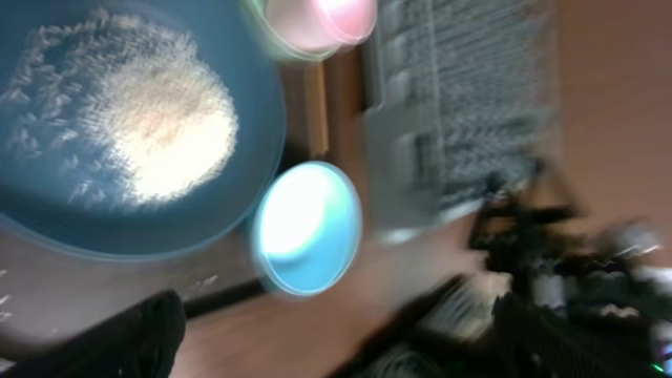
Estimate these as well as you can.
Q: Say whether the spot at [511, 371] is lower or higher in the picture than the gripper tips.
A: Lower
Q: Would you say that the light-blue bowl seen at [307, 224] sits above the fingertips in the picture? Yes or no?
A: Yes
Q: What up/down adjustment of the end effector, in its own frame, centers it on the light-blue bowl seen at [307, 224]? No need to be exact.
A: 12 centimeters down
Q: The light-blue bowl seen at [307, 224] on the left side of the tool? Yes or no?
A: Yes
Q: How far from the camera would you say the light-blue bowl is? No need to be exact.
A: 36 centimeters
